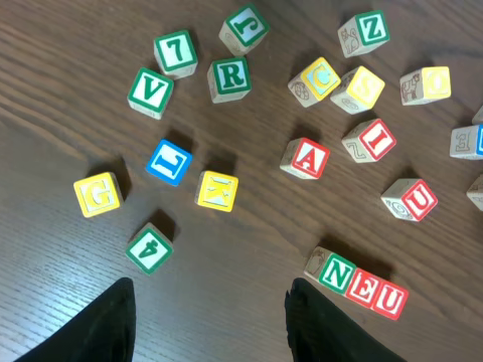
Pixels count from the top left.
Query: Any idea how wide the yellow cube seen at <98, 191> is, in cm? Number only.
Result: 3.3
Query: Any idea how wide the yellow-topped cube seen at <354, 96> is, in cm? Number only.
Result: 3.7
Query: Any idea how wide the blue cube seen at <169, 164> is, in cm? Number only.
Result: 3.1
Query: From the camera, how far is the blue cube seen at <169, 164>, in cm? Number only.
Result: 27.1
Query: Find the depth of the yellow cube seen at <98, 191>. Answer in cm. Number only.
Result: 26.2
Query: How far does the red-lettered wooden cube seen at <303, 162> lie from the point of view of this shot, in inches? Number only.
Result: 11.4
